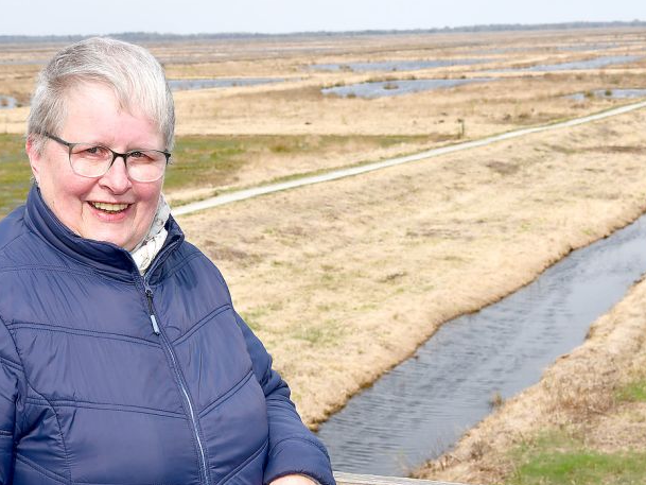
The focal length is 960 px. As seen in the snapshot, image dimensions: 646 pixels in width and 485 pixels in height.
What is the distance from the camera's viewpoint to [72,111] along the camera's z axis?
9.06 ft

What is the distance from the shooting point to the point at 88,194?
2.82 m

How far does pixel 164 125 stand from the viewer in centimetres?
288

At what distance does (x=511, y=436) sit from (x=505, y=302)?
24.9 feet

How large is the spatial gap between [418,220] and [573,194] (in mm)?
6064

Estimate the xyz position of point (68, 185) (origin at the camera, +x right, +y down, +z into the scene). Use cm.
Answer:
(-75, -17, 281)

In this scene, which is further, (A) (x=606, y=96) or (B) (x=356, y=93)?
(B) (x=356, y=93)

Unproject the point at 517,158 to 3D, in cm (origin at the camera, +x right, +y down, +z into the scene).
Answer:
(695, -300, 3445)

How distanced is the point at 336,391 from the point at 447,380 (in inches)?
69.6

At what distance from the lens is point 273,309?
17.6m

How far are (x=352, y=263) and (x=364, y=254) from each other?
3.00ft

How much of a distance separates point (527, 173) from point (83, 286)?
30743 millimetres

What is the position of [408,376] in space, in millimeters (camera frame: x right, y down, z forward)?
(1350, 2100, 15187)

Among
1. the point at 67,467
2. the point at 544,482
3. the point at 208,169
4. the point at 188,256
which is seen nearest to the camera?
the point at 67,467

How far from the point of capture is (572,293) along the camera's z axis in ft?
64.5

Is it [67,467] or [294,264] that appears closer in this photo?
[67,467]

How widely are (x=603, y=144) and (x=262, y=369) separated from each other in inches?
1486

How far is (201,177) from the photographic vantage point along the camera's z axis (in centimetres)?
3202

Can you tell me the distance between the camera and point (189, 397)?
262 cm

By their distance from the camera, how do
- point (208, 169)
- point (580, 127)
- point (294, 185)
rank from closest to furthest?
point (294, 185), point (208, 169), point (580, 127)

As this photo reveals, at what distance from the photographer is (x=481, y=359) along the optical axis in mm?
15726

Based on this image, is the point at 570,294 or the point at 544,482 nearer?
the point at 544,482

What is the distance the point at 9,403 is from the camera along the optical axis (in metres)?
2.40
